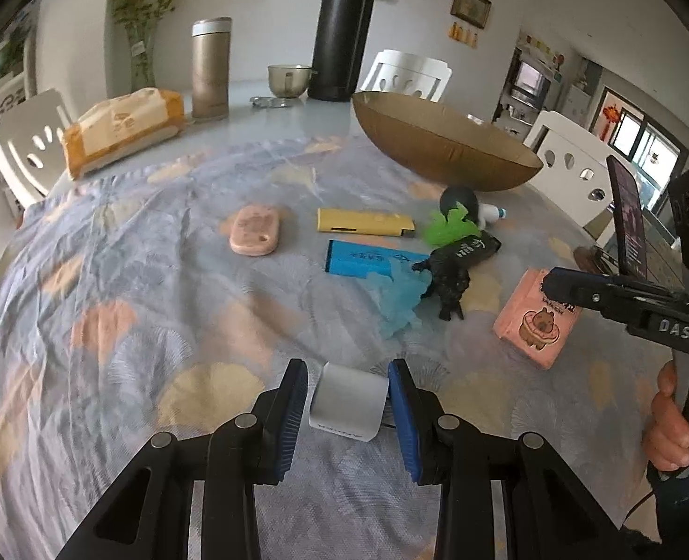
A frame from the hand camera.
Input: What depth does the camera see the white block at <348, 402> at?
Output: 10.9 cm.
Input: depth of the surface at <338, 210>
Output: 22.6 cm.
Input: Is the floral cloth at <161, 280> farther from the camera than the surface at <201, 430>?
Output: Yes.
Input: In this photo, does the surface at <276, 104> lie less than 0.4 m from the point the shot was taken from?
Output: No.
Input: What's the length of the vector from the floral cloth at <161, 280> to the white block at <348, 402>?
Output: 14.4 cm.
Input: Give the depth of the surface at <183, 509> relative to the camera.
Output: 4.9 cm.
